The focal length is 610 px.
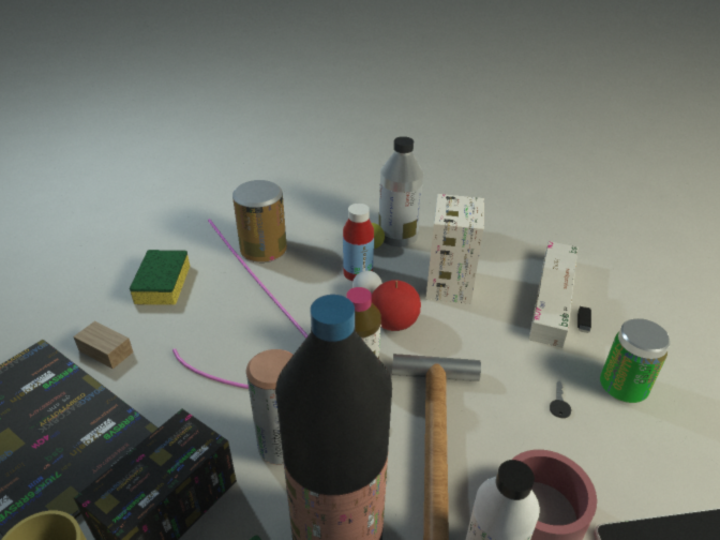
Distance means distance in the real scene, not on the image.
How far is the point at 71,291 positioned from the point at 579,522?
2.414 ft

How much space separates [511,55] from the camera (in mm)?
1715

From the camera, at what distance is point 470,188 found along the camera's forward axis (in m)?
1.138

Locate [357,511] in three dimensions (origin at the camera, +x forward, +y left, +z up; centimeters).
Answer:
(49.5, 0.2, -19.7)

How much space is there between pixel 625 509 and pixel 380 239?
0.510 metres

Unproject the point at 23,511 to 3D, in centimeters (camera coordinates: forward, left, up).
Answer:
(61.8, 33.7, -24.2)

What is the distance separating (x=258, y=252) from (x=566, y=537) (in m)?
0.580

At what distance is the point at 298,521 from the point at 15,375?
0.446m

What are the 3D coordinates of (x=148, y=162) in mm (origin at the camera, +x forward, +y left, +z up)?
(1197, 413, 210)

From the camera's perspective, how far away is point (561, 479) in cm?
63.4

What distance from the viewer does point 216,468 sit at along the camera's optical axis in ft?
2.008

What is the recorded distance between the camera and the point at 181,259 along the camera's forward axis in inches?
35.67

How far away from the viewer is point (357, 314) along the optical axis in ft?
2.372

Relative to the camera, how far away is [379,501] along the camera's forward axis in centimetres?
51.8

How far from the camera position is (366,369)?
1.408 ft

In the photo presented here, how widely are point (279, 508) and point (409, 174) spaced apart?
1.671 feet

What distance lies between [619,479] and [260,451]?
39.5 centimetres

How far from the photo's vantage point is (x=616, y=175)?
3.887 feet
